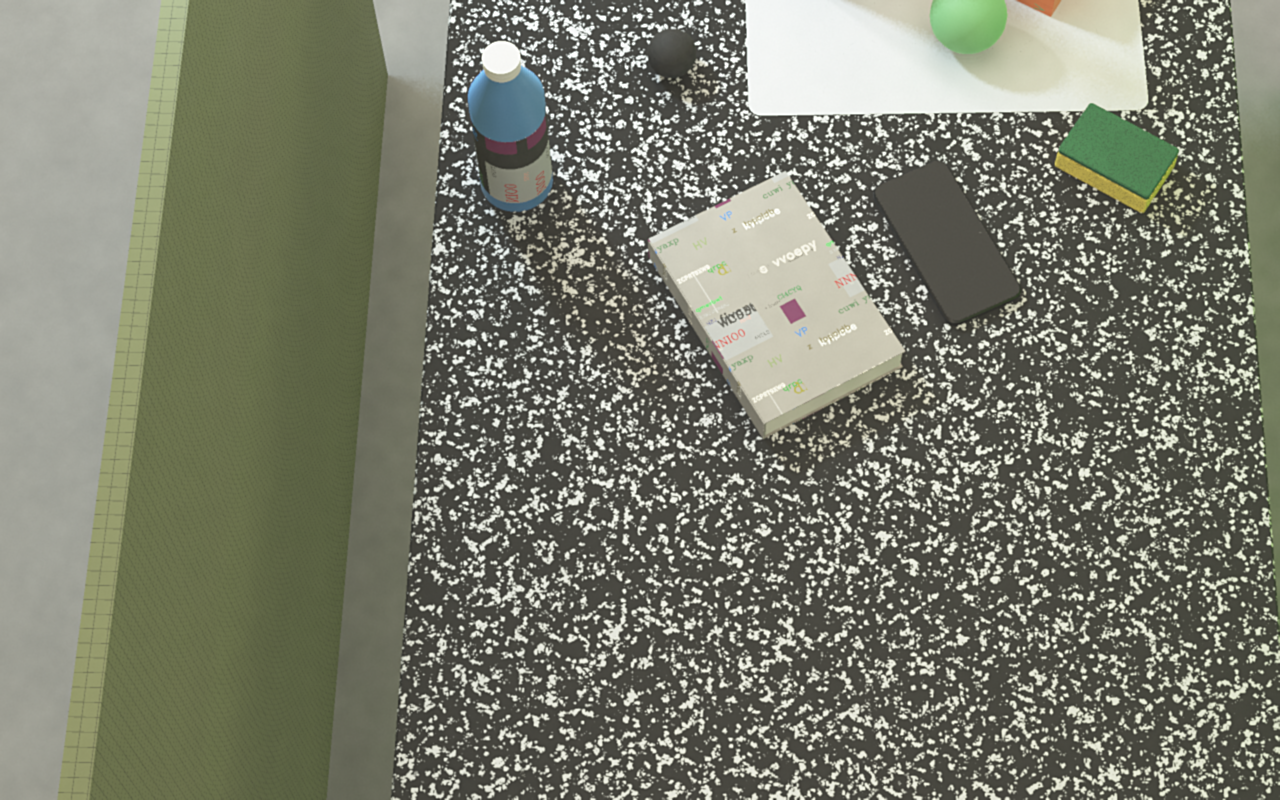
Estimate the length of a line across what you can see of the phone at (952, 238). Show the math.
Actual size: about 7.2 cm
Opposite edges: (911, 263), (981, 222)
Size in the image = sqrt((981 - 911)^2 + (263 - 222)^2) = 81 px
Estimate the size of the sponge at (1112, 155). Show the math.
Actual size: about 8.9 cm
Opposite edges: (1069, 132), (1163, 182)
Size in the image = sqrt((1163 - 1069)^2 + (182 - 132)^2) = 106 px
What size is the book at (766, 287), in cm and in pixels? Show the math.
Actual size: about 19.7 cm
Opposite edges: (715, 206), (837, 400)
Size in the image = sqrt((837 - 715)^2 + (400 - 206)^2) = 229 px
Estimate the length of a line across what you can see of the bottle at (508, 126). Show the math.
Actual size: about 6.1 cm
Opposite edges: (472, 131), (546, 121)
Size in the image = sqrt((546 - 472)^2 + (131 - 121)^2) = 75 px
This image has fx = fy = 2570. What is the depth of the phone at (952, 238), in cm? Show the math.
Depth = focal length * actual size / size in the image = 2570 * 7.2 / 81 = 228.4 cm
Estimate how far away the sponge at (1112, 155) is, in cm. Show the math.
Depth = focal length * actual size / size in the image = 2570 * 8.9 / 106 = 215.8 cm
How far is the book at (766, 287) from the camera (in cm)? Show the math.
Depth = focal length * actual size / size in the image = 2570 * 19.7 / 229 = 221.1 cm
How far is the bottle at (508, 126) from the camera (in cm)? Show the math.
Depth = focal length * actual size / size in the image = 2570 * 6.1 / 75 = 209.0 cm
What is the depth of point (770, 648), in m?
2.017
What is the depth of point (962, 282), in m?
2.140
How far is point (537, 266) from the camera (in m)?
2.164
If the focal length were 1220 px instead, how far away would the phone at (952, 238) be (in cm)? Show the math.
Depth = focal length * actual size / size in the image = 1220 * 7.2 / 81 = 108.4 cm
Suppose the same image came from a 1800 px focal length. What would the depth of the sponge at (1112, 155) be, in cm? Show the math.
Depth = focal length * actual size / size in the image = 1800 * 8.9 / 106 = 151.1 cm
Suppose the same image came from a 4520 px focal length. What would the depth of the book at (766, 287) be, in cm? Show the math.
Depth = focal length * actual size / size in the image = 4520 * 19.7 / 229 = 388.8 cm
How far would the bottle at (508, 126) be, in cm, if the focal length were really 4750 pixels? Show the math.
Depth = focal length * actual size / size in the image = 4750 * 6.1 / 75 = 386.3 cm
